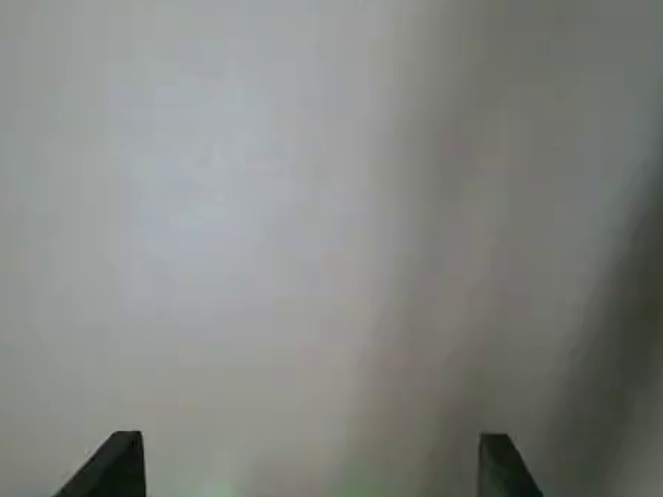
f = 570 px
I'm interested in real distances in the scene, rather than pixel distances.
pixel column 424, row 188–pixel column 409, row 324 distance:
15.0 centimeters
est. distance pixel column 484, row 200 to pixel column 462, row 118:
8.5 centimeters
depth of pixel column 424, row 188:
56.8 centimeters
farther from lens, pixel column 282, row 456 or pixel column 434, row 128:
pixel column 282, row 456
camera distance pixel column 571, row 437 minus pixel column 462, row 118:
10.8 centimeters
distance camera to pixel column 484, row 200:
57.0 centimeters
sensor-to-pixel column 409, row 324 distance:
61.3 centimeters
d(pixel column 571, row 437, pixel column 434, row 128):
39.8 centimeters
